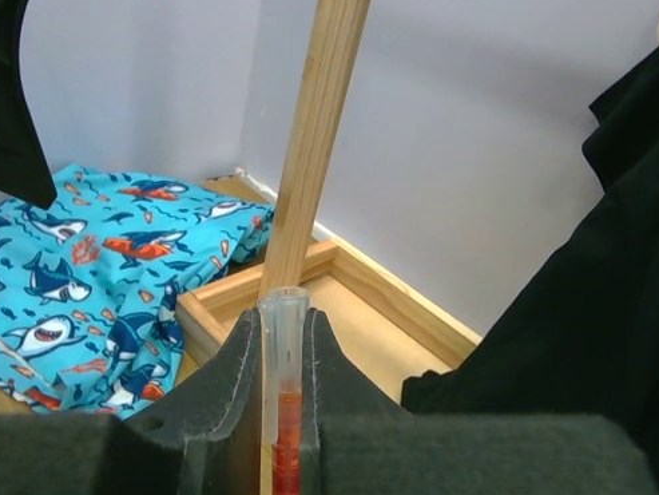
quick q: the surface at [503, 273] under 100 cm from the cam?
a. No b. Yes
b
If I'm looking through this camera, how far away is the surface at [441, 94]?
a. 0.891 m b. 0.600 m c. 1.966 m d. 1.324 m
b
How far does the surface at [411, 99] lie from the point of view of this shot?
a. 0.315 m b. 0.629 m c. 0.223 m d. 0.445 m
b
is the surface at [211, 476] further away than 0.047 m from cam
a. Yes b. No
a
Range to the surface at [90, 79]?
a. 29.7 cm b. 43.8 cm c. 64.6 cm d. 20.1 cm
c
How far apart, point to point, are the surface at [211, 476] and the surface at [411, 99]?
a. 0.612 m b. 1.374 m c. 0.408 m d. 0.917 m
a
